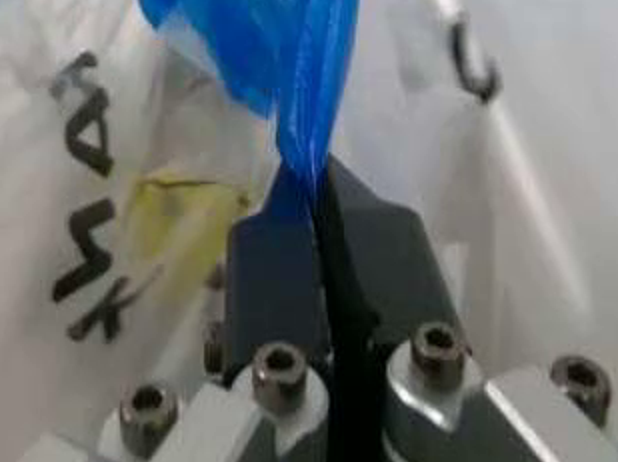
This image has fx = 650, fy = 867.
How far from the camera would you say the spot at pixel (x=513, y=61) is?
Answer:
36.9 cm
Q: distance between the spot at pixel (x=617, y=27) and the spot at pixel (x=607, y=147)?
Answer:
4.7 cm
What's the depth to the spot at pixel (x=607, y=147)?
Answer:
36.2 cm
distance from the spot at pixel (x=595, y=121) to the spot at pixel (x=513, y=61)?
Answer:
4.8 cm
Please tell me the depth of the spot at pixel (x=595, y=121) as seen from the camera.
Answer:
36.1 cm
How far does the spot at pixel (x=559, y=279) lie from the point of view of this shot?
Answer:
37.4 cm
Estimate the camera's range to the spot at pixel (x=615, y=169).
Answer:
36.2 cm
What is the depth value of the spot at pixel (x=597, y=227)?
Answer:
36.8 cm
